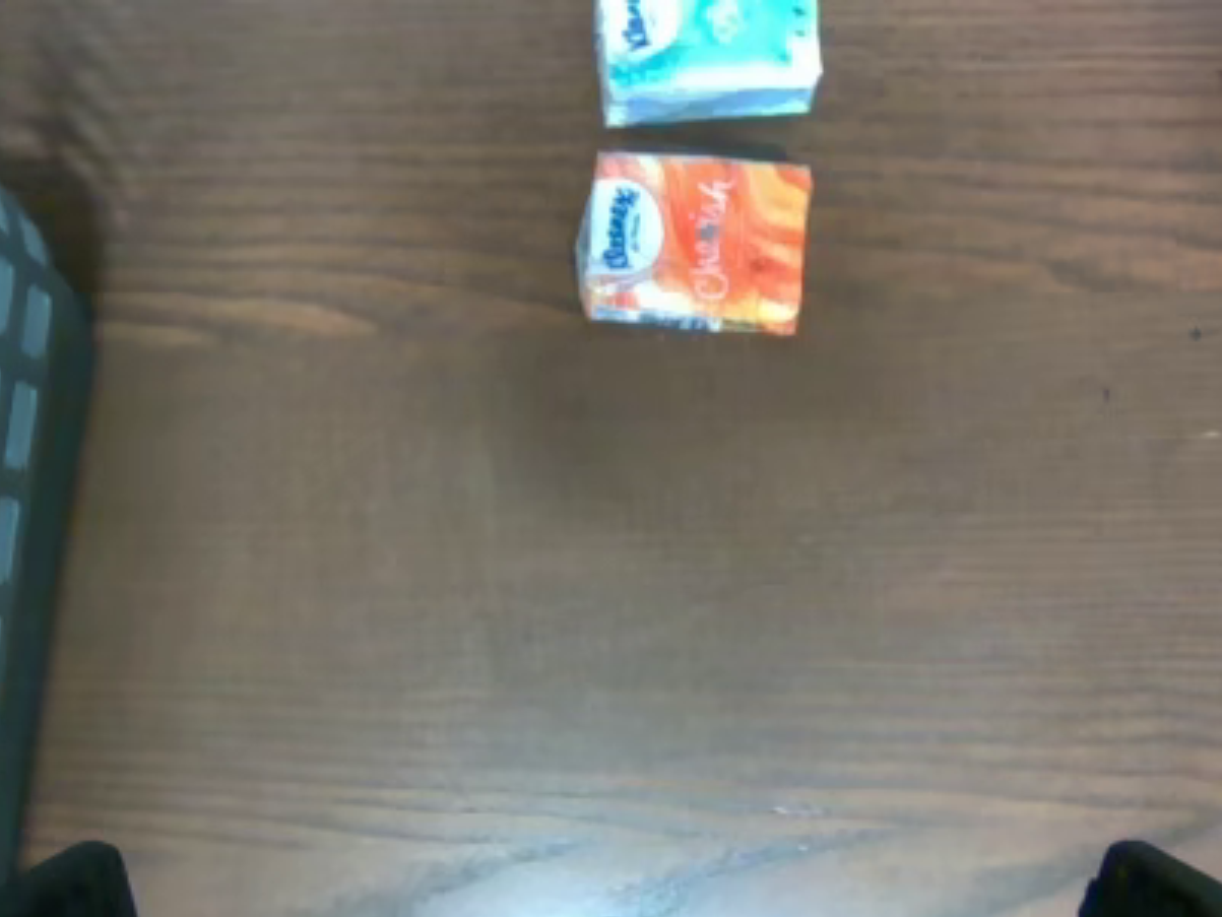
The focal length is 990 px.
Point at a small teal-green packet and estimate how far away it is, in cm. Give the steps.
Position in the image: (702, 59)
Edge pixels: (601, 63), (821, 63)
Apparent size = 821 - 601 = 220 px
Actual size ~ 7.4 cm
Depth = focal length * actual size / apparent size = 990 * 7.4 / 220 = 33.3 cm
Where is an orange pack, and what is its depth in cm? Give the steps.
Position in the image: (696, 223)
Edge pixels: (583, 234), (802, 252)
Apparent size = sqrt((802 - 583)**2 + (252 - 234)**2) = 220 px
Actual size ~ 7.2 cm
Depth = focal length * actual size / apparent size = 990 * 7.2 / 220 = 32.4 cm
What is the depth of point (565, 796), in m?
0.335
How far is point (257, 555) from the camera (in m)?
0.350
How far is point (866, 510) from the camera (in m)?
0.341
